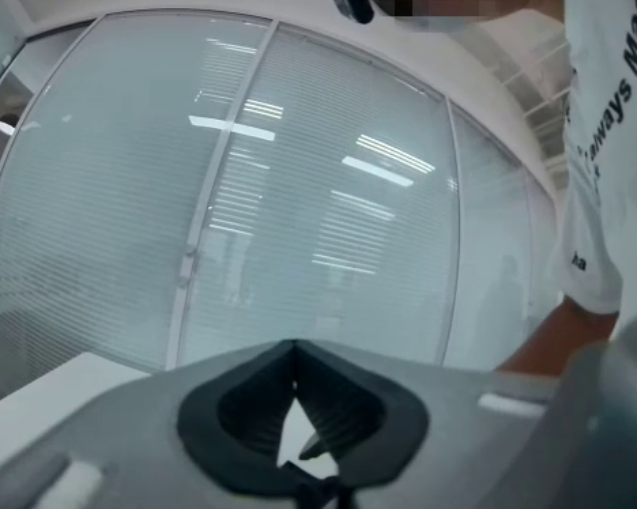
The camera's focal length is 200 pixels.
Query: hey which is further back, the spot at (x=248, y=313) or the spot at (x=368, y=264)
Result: spot at (x=368, y=264)
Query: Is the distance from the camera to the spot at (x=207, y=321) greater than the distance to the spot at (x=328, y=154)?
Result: no
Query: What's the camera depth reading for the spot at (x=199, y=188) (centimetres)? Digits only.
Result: 55.2
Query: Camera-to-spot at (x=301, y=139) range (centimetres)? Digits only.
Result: 69.0
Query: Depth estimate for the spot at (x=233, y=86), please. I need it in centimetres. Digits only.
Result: 60.0
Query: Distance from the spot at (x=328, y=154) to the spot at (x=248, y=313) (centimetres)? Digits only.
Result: 63.0
